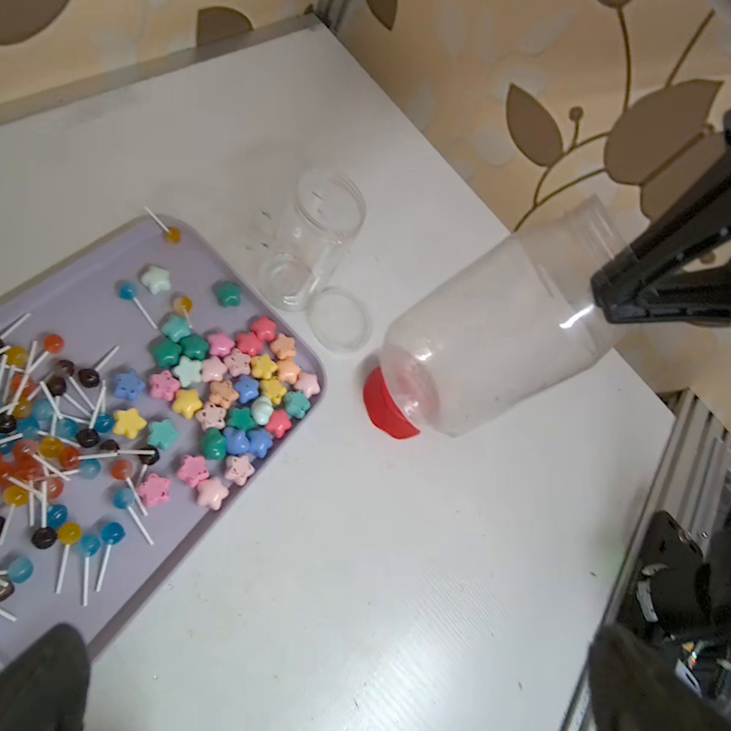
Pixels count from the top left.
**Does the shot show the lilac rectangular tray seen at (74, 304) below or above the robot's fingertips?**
above

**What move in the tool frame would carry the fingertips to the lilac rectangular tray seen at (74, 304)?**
0.214 metres left, then 0.053 metres down, then 0.322 metres forward

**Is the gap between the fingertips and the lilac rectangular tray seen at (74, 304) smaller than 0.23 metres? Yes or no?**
no

